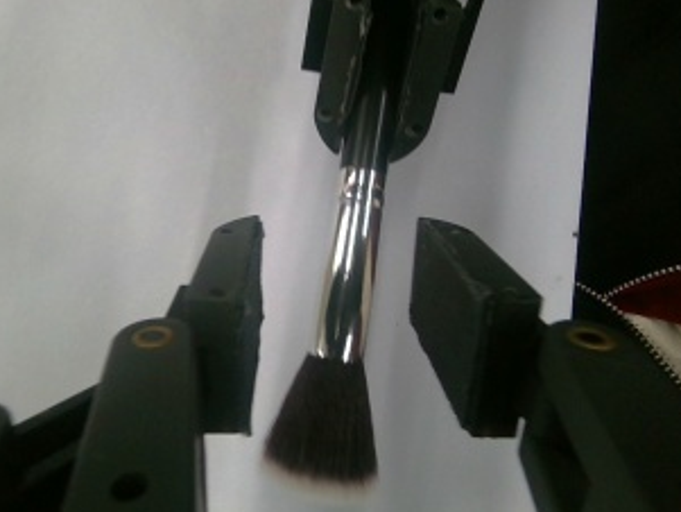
- Which is at less depth: point (573, 69) or point (93, 241)?
- Point (93, 241)
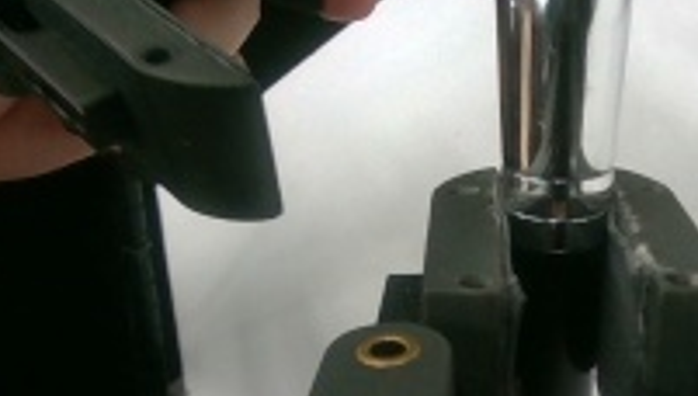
- Which is at less depth: point (387, 234) or point (658, 203)?
- Point (658, 203)
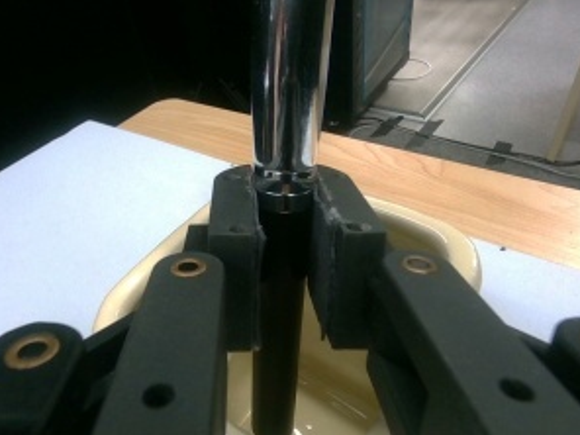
- Which is at less depth: point (198, 14) or point (498, 271)?
- Point (498, 271)
